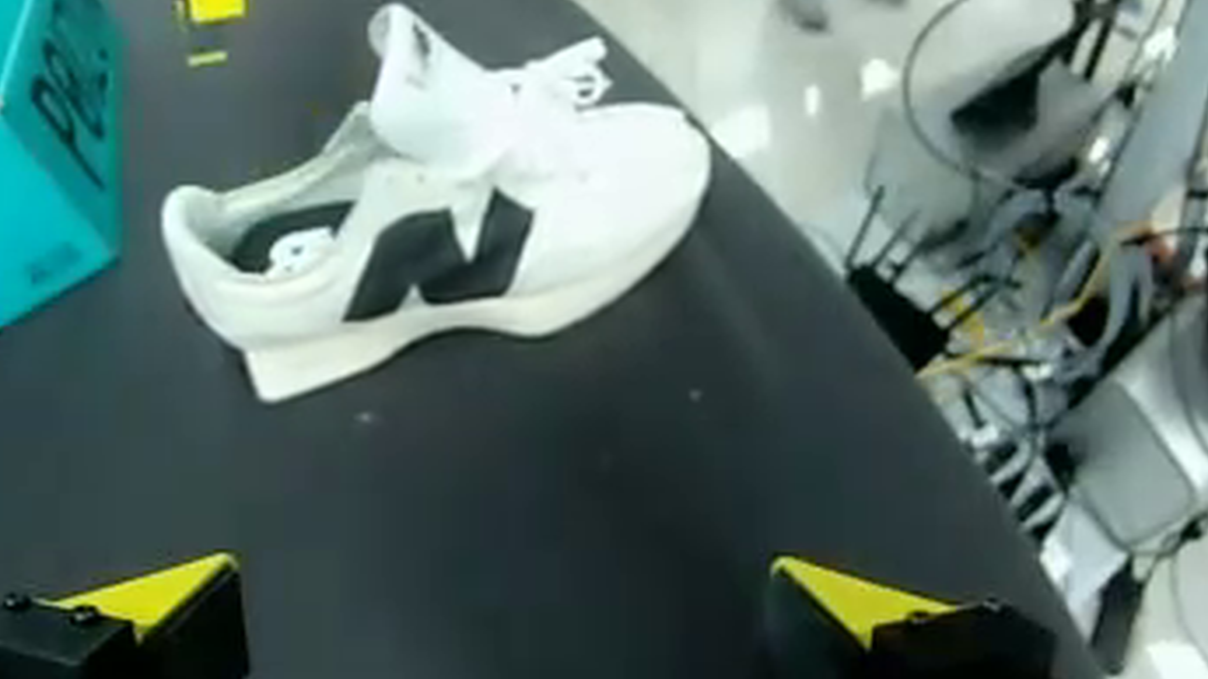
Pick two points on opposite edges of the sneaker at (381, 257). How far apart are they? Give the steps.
Real size ≈ 24.9 cm
Edges: (248, 373), (598, 70)
Apparent size = √((598 − 248)² + (373 − 70)²) = 463 px
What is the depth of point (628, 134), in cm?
39.3
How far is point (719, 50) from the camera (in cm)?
168.0
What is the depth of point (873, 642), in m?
0.075
